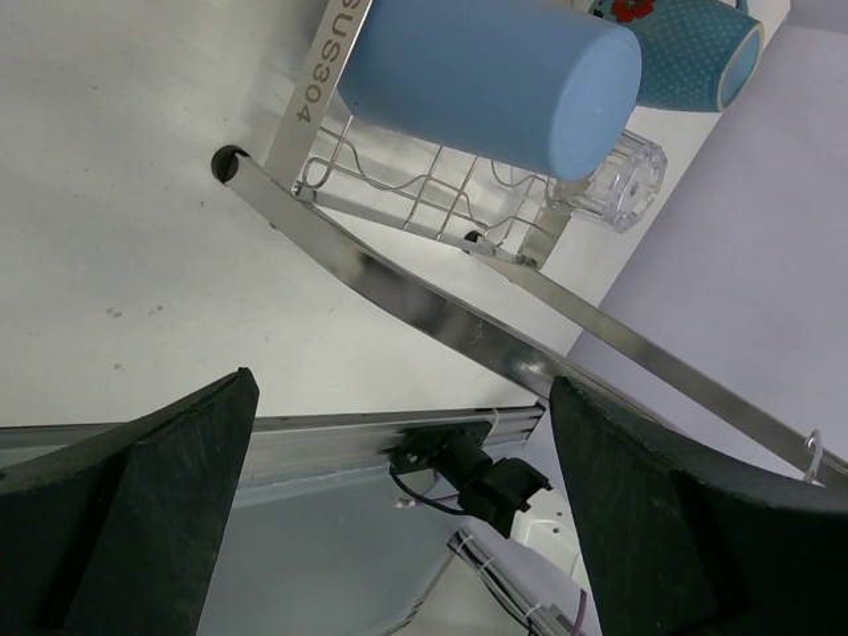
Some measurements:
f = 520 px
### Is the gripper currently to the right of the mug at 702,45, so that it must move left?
Nope.

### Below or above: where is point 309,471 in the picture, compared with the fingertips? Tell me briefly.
Point 309,471 appears below the fingertips in the picture.

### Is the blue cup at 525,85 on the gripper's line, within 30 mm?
Nope.

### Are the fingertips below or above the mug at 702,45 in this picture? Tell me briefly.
The fingertips appear below the mug at 702,45 in the picture.

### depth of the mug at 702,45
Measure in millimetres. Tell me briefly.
Depth: 330 mm.

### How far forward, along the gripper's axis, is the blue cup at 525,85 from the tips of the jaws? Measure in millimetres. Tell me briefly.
Something like 114 mm.

